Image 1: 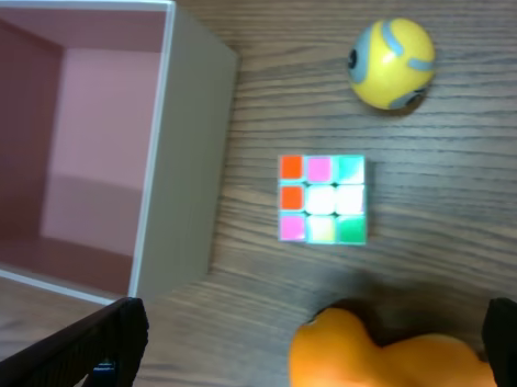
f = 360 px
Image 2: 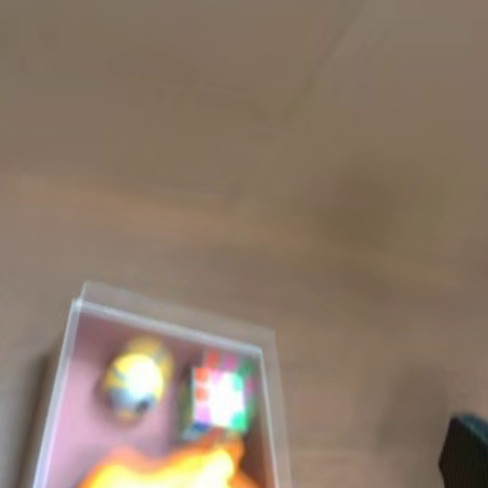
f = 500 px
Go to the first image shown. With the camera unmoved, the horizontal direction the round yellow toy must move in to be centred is left.
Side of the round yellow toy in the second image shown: left.
